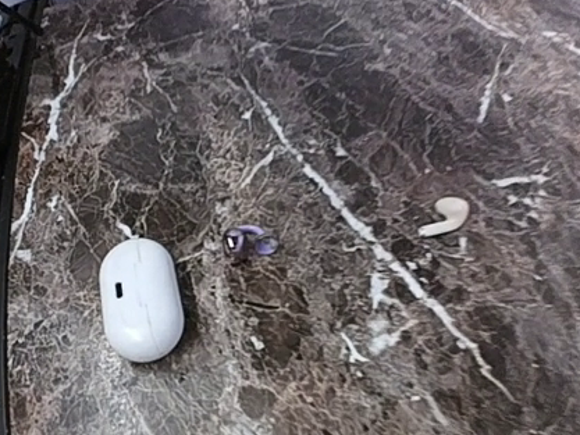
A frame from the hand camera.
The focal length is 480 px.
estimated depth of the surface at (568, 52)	0.358 metres.
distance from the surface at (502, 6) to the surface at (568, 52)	0.084 metres.
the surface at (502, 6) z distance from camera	0.405 metres.
